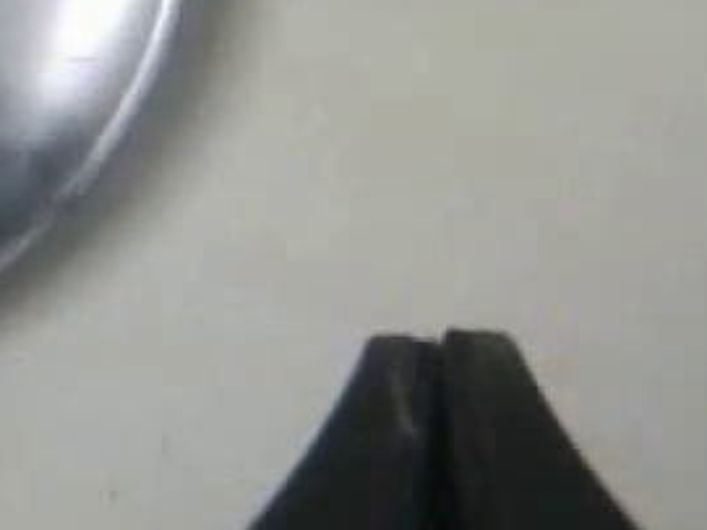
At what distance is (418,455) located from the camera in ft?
0.31

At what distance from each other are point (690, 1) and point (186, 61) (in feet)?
0.47

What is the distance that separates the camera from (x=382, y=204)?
321 mm

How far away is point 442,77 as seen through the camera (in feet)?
1.06

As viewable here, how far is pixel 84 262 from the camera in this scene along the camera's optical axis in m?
0.30

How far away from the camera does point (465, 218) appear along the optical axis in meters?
0.33

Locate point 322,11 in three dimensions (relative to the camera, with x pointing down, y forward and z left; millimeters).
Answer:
(-62, 311, 8)

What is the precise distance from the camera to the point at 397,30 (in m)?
0.32

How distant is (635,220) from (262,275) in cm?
10.4

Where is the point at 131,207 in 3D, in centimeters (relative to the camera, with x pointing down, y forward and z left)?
(-1.3, 30.0, 5.1)

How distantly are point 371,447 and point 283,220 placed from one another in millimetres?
219

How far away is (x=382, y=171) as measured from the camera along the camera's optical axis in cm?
32.0

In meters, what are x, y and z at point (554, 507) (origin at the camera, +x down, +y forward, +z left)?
(0.016, 0.088, -0.013)

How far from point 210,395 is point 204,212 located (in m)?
0.04

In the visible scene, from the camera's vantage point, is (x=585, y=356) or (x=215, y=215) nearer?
(x=215, y=215)

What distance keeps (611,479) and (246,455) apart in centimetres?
10.0

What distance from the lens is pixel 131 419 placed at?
0.30 metres

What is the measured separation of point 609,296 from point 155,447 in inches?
4.86

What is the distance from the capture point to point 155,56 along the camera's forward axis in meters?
0.28
